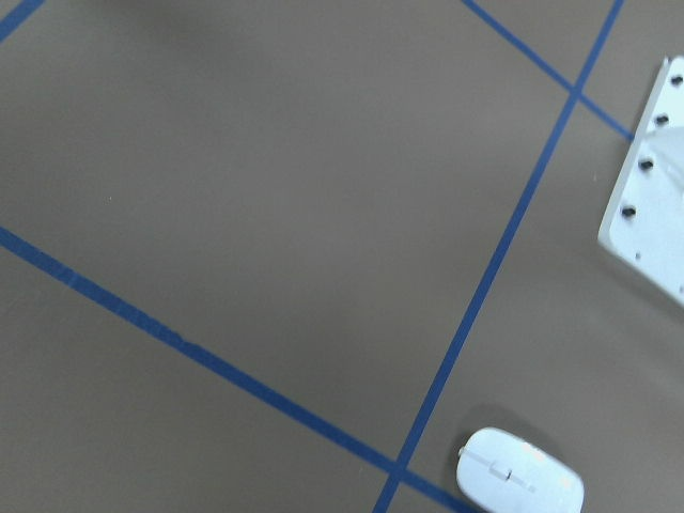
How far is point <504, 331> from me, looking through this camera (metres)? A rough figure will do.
Roughly 0.41m.

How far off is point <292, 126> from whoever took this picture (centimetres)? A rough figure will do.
Approximately 39cm.

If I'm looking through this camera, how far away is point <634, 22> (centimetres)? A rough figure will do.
About 53cm from the camera.

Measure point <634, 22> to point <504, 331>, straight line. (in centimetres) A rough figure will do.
~38cm

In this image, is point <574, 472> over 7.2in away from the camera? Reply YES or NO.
YES

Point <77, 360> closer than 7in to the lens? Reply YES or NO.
NO

